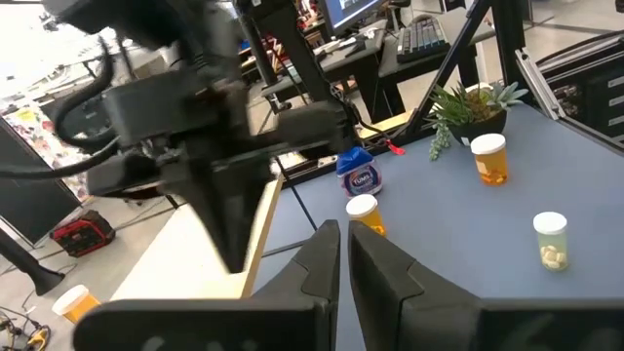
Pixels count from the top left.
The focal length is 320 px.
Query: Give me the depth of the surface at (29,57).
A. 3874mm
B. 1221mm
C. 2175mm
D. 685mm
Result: A
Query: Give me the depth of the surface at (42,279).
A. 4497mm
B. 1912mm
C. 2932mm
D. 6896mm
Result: C
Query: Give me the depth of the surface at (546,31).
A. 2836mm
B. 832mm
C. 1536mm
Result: A
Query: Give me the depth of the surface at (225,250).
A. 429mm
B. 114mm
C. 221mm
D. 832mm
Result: C
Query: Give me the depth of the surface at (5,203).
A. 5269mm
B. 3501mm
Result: B
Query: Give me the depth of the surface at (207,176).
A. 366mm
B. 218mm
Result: B
